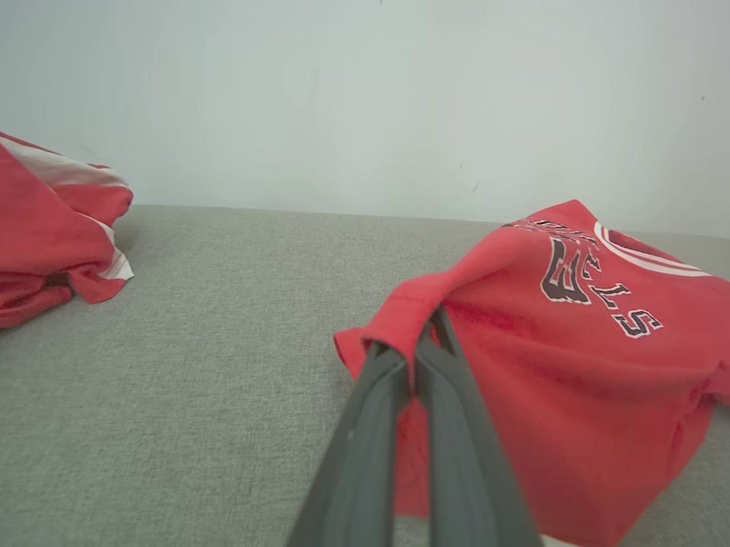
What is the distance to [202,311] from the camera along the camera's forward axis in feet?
0.89

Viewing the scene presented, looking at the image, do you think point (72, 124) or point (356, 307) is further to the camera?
point (72, 124)

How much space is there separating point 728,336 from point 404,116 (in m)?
0.49

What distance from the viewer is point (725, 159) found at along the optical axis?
62.0 centimetres

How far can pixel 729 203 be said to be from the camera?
2.171ft

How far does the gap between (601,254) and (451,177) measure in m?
0.32

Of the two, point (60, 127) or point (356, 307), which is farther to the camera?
point (60, 127)

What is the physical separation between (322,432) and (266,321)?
97 mm

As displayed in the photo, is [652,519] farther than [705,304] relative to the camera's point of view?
No

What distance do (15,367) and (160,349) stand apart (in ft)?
0.25

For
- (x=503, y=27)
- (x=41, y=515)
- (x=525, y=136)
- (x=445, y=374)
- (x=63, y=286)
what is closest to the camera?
(x=445, y=374)

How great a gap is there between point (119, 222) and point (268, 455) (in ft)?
1.07

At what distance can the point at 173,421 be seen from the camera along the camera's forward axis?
198mm

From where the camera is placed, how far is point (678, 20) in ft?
1.69

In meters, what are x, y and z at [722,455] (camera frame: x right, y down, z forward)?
(0.220, 0.113, 0.187)

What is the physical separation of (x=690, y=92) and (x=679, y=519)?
724mm

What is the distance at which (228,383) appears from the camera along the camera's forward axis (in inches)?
8.61

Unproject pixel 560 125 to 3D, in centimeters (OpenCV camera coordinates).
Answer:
(32.9, -25.1, 58.5)

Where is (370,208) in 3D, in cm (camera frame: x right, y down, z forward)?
(1.3, -11.1, 63.5)

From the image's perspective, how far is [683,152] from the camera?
0.61 m

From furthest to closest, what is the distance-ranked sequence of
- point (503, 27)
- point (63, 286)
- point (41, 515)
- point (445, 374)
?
point (503, 27), point (63, 286), point (41, 515), point (445, 374)

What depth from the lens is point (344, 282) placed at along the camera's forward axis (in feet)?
1.01

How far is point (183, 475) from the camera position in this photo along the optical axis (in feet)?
0.58
